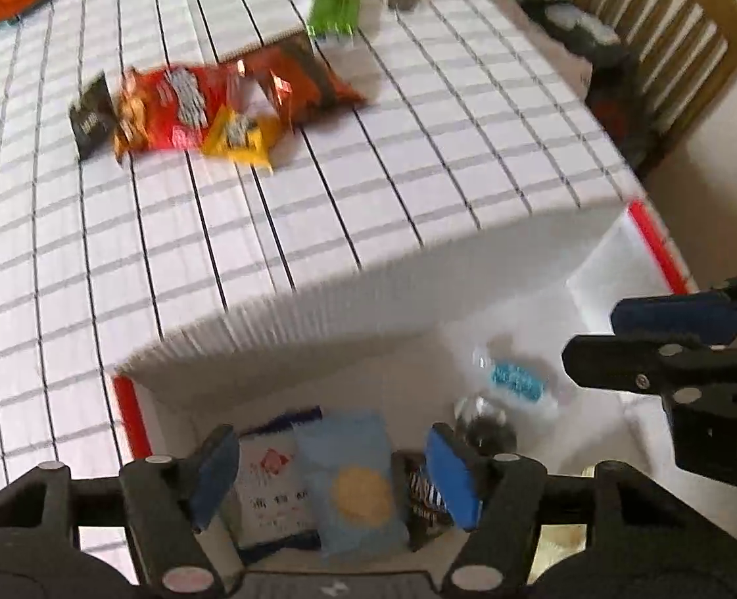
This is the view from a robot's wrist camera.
[request] What is the distance between the camera and the dark cookie at column 487, row 429, in centimetres?
[reply] roughly 28.8 cm
[request] Give an estimate of the distance between the light blue chip packet at column 359, row 491 and the dark cookie at column 487, row 429. Give it in centimetres.
[reply] roughly 8.9 cm
[request] Camera distance of the light blue chip packet at column 359, row 491, in centimetres?
[reply] roughly 25.0 cm
[request] Give me the direct distance from pixel column 471, row 352 to pixel column 586, row 260. Give it in centimetres.
[reply] roughly 9.8 cm
[request] How far is pixel column 544, row 306 to pixel column 303, row 397, in centimetres?
[reply] roughly 17.4 cm
